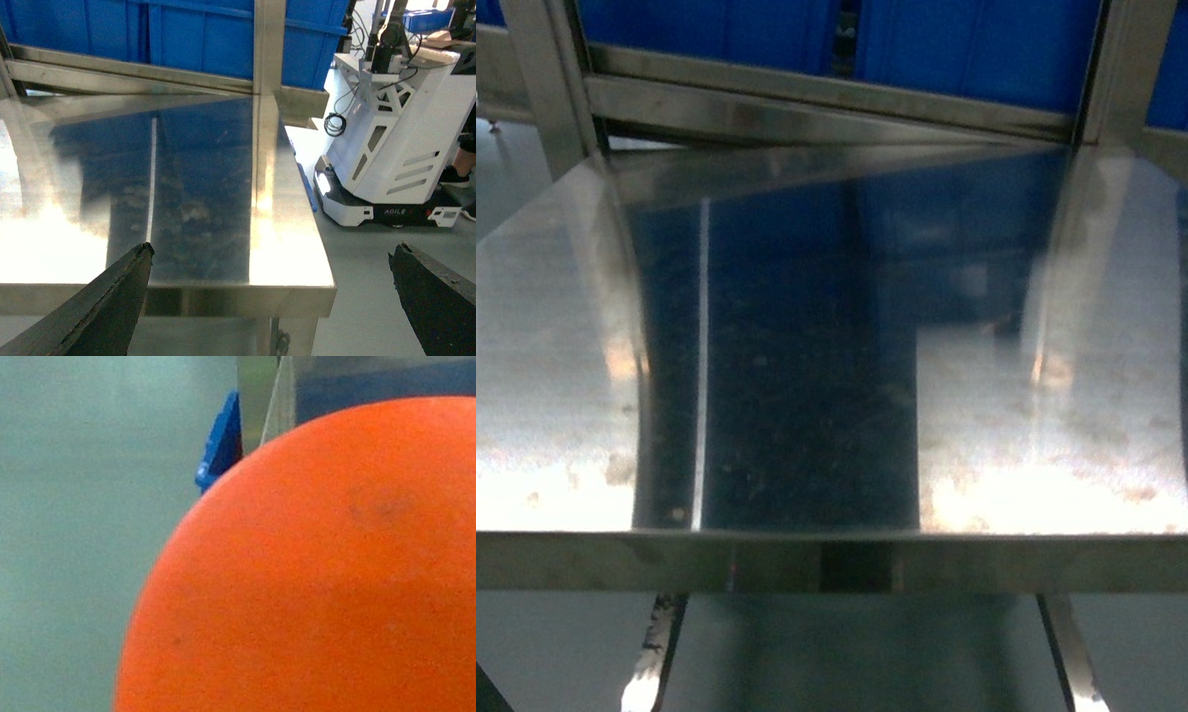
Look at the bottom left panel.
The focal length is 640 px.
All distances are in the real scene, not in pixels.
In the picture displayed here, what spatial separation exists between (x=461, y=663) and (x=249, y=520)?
29 millimetres

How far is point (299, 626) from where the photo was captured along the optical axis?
0.065m

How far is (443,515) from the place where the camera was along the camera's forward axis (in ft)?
0.222

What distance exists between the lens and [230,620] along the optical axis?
0.223 feet

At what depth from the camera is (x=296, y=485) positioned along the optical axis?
75mm

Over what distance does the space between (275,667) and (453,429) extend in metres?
0.037

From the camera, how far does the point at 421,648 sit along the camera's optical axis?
61 millimetres

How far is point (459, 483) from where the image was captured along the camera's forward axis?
0.070 meters

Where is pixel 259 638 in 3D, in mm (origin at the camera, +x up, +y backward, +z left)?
(-11, -66, -2)

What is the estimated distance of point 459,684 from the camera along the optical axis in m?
0.059

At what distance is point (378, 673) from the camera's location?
61mm

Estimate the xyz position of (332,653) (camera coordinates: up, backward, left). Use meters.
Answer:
(-0.012, -0.063, -0.009)

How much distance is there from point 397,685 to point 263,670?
0.013 metres

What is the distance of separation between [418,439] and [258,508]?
0.071 feet

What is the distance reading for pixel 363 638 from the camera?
63 millimetres

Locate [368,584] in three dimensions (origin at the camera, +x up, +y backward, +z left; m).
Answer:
(-0.005, -0.065, -0.013)
